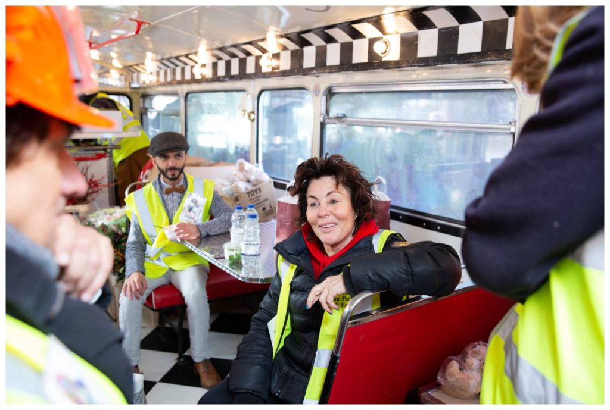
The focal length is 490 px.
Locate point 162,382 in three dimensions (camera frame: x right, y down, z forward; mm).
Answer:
(-926, 1157, 3180)

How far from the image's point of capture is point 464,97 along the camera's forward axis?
349 centimetres

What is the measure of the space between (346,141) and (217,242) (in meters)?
1.87

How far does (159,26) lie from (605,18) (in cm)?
484

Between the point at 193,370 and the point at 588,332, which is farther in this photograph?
the point at 193,370

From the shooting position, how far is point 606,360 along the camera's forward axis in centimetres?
73

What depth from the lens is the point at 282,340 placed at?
2.06 meters

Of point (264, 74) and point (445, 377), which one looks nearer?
point (445, 377)

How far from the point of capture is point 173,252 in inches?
135

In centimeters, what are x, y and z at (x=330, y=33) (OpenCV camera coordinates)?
(23, -154, 438)

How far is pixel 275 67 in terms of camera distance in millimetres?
5332

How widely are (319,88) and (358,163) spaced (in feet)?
2.81

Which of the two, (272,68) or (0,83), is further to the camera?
(272,68)

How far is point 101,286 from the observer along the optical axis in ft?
2.43

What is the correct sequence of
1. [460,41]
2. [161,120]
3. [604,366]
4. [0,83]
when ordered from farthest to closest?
[161,120], [460,41], [604,366], [0,83]

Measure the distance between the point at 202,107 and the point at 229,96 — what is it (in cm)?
91

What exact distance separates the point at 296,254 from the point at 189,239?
145 cm

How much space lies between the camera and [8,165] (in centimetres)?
59

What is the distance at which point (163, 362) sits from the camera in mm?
3447

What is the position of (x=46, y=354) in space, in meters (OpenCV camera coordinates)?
(-0.33, 0.19, 0.62)

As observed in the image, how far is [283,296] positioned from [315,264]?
205 mm

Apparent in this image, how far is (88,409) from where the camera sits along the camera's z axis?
2.14 ft

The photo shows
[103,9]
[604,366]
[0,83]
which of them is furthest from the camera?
[103,9]
